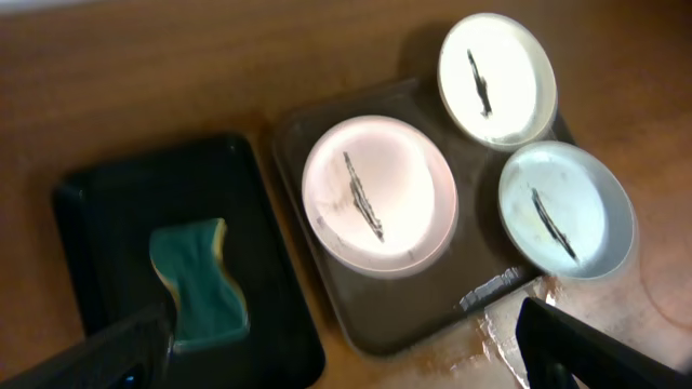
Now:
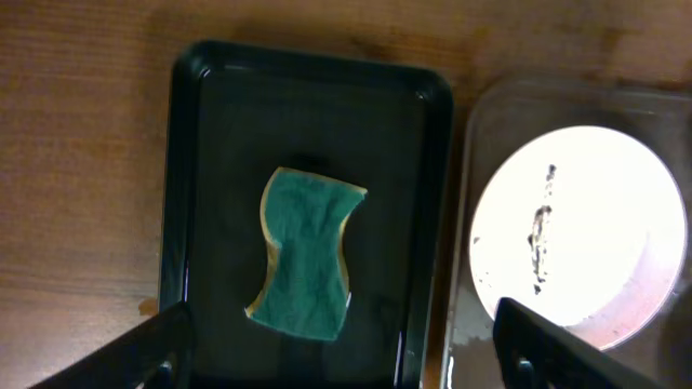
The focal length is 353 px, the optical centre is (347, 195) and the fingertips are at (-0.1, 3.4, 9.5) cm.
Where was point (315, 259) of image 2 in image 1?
[203, 279]
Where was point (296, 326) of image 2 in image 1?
[209, 332]
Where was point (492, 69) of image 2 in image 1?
[278, 116]
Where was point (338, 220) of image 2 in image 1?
[208, 245]
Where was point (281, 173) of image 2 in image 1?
[155, 233]
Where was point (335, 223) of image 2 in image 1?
[206, 248]
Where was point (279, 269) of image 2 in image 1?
[181, 299]
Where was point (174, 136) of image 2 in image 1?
[68, 243]
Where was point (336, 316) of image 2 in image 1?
[236, 311]
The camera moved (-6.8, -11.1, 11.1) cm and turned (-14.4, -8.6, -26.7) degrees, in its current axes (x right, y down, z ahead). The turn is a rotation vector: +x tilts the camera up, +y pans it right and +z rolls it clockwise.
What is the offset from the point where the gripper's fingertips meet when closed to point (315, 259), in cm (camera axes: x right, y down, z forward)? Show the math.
In image 1: (203, 279)
Lens distortion: small
Without the rotation = (203, 279) rotated by (14.4, 8.6, 26.7) degrees = (260, 132)
Shift in y = 132 - 259 = -127 px
Pixels from centre = 132 - 195 = -63 px
Depth = (focal length * move down - pixels from centre * move ahead) / shift = (353 * (-11.1) - (-63) * 11.1) / (-127) = (-3918.3 - (-699.3)) / (-127) = -3219 / (-127) = 25.3 cm
Right of the camera = (x - centre x) * depth / focal length = (315 - 347) * 25.3 / 353 = -2.3 cm
Down from the camera = (y - centre y) * depth / focal length = (259 - 195) * 25.3 / 353 = 4.6 cm
Offset = (right, down, depth) - fingertips = (-2.3, 4.6, 25.3) - (-0.1, 3.4, 9.5) = (-2.2, 1.2, 15.8) cm
Is that point where the fingertips would close? no
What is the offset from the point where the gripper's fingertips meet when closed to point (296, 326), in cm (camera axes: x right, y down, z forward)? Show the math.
In image 1: (209, 332)
Lens distortion: small
Without the rotation = (209, 332) rotated by (14.4, 8.6, 26.7) degrees = (247, 179)
Shift in y = 179 - 326 = -147 px
Pixels from centre = 179 - 195 = -16 px
Depth = (focal length * move down - pixels from centre * move ahead) / shift = (353 * (-11.1) - (-16) * 11.1) / (-147) = (-3918.3 - (-177.6)) / (-147) = -3740.7 / (-147) = 25.4 cm
Right of the camera = (x - centre x) * depth / focal length = (296 - 347) * 25.4 / 353 = -3.7 cm
Down from the camera = (y - centre y) * depth / focal length = (326 - 195) * 25.4 / 353 = 9.4 cm
Offset = (right, down, depth) - fingertips = (-3.7, 9.4, 25.4) - (-0.1, 3.4, 9.5) = (-3.6, 6.0, 15.9) cm
Is that point where the fingertips would close? no
